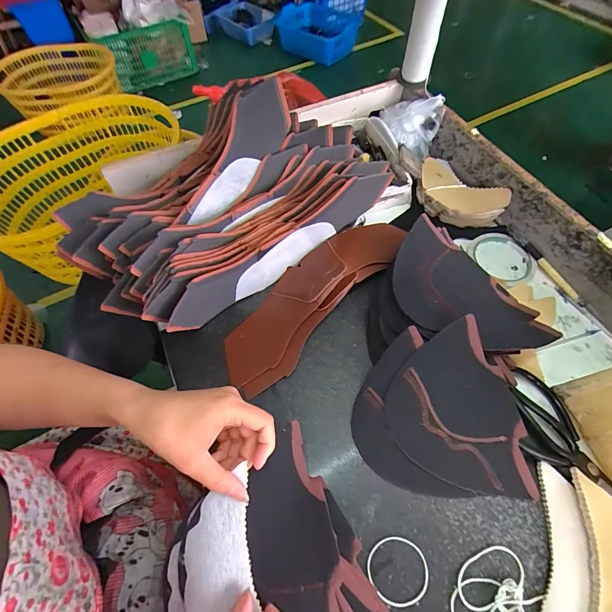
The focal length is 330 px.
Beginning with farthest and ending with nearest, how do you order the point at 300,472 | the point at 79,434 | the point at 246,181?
the point at 246,181
the point at 79,434
the point at 300,472

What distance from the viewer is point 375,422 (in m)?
0.368

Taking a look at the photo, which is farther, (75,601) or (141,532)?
(141,532)

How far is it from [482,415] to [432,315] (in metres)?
0.115

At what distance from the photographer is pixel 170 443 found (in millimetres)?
265

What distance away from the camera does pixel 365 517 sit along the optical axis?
1.069 ft

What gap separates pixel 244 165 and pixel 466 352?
35.9 centimetres

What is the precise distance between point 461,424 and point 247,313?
0.927 feet

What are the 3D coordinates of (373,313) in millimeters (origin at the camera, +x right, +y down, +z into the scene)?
(87, 10, 423)

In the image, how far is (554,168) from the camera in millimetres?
1423

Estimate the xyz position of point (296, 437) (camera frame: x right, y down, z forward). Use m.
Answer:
(-0.009, 0.129, 0.329)

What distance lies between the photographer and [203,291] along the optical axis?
39.1cm

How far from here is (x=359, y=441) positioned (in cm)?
36.2

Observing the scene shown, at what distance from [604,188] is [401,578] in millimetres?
1721

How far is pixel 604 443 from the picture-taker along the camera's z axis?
1.103ft

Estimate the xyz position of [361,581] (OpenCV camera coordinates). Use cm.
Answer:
(5.0, 24.4, 29.6)

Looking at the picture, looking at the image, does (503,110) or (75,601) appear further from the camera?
(503,110)

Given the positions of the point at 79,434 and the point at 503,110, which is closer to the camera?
the point at 79,434

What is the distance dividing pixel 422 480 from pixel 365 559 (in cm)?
9.0

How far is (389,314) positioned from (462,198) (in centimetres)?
24.5

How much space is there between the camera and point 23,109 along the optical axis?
1.856m

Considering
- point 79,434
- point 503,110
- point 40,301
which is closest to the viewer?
point 79,434

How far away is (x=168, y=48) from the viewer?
2042mm
